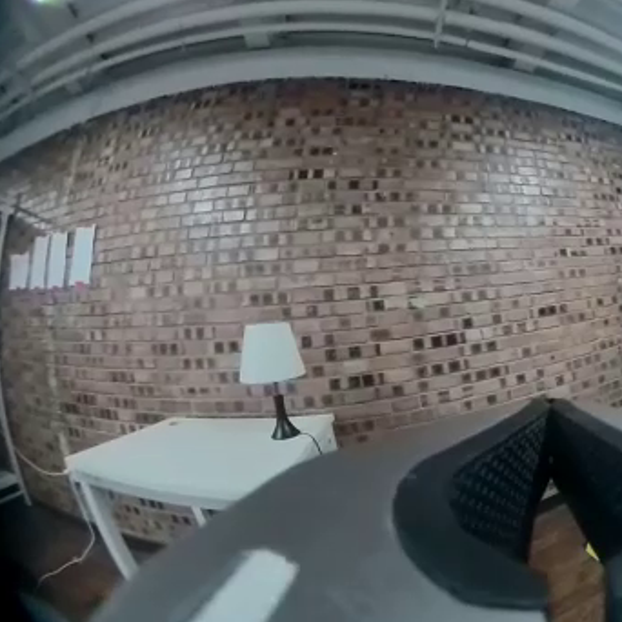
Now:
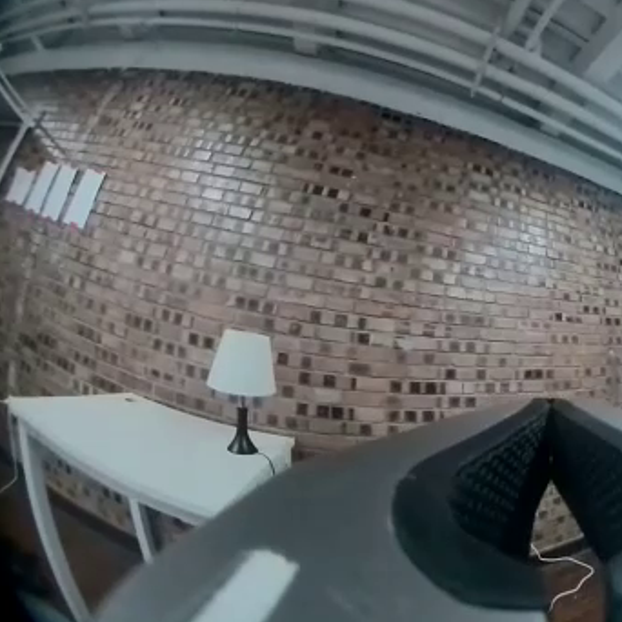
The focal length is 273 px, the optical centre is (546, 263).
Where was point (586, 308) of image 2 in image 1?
[589, 240]
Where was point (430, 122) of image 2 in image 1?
[399, 82]
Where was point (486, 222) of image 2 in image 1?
[475, 171]
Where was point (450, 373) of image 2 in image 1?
[467, 322]
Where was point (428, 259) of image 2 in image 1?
[424, 217]
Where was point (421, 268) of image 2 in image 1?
[419, 227]
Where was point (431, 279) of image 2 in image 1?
[432, 235]
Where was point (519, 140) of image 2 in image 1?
[493, 83]
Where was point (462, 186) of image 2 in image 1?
[445, 139]
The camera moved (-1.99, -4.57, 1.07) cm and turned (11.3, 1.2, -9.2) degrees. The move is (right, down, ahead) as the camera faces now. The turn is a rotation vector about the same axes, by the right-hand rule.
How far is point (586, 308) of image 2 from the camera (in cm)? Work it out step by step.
Same point in image 1: (589, 240)
Lens distortion: small
Corrected for the turn = (589, 240) rotated by (-11.3, -1.2, 9.2) degrees = (582, 301)
Parallax in y = 301 - 308 = -7 px, too small to triangulate
Depth ≈ 159.9 cm
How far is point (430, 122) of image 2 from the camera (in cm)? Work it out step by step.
Same point in image 1: (399, 82)
Lens distortion: too large to triangulate
Depth ≈ 140.2 cm
